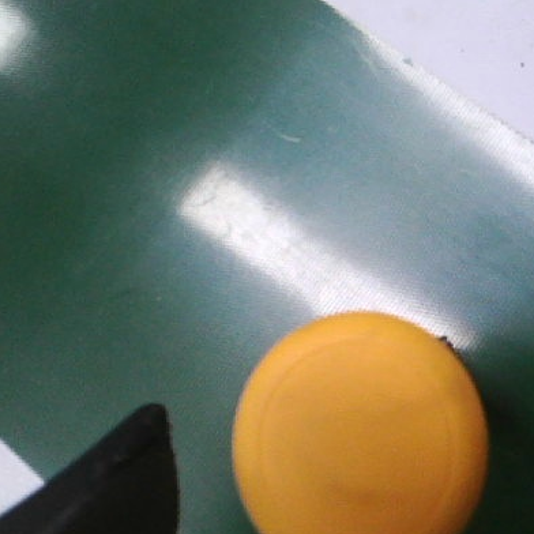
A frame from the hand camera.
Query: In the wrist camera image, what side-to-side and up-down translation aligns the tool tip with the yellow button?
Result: Left 0.3cm, then up 0.8cm
